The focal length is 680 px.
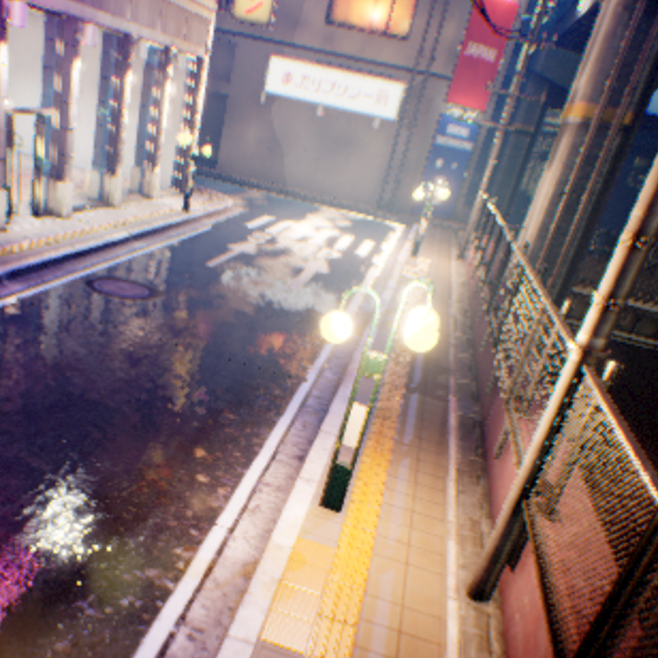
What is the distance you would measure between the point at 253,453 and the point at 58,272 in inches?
289

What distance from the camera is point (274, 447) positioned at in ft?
27.4

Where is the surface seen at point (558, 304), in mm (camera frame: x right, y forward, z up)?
(7283, 23783, 552)

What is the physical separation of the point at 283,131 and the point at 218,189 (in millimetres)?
5381

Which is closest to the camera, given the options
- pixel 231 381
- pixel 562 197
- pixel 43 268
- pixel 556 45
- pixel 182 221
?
pixel 231 381

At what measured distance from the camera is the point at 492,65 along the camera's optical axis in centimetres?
3443

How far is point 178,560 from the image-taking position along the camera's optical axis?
5705mm

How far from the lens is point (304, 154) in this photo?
1359 inches

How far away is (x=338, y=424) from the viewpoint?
29.5 ft

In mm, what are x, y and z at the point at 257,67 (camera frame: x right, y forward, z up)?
(-3520, 33971, 11546)

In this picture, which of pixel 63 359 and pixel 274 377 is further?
pixel 274 377

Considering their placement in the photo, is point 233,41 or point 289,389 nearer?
point 289,389

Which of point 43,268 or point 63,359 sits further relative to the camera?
point 43,268

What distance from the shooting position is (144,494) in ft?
21.6

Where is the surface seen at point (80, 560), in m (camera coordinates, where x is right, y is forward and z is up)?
(-2.12, 5.36, -1.96)

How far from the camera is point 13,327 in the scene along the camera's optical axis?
10037 millimetres

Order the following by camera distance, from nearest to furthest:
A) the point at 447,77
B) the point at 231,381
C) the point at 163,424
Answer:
the point at 163,424, the point at 231,381, the point at 447,77

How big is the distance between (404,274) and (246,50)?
18.4 m

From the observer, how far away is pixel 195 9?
22.2 m

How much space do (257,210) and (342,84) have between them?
9223 mm

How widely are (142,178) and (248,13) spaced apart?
6.12 m

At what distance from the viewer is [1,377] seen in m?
8.34

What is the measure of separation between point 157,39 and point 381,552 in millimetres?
17849
